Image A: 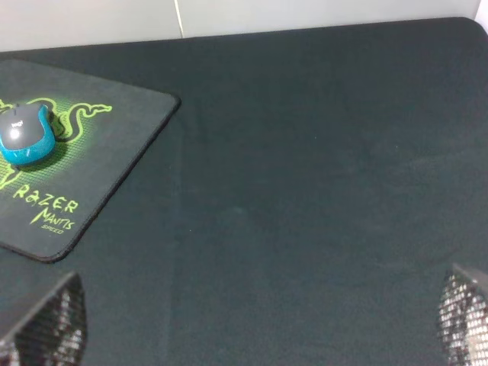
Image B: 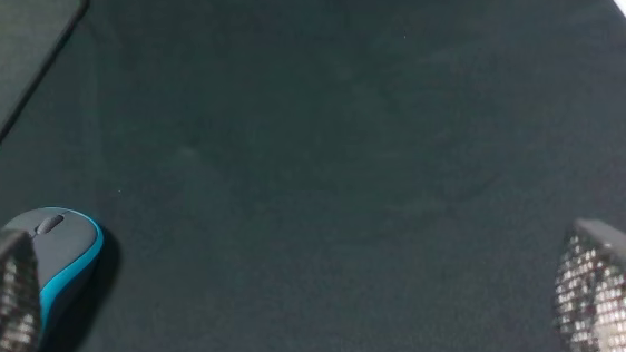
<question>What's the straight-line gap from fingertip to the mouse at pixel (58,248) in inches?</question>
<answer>11.2</answer>
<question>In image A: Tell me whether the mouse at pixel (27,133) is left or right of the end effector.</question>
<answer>left</answer>
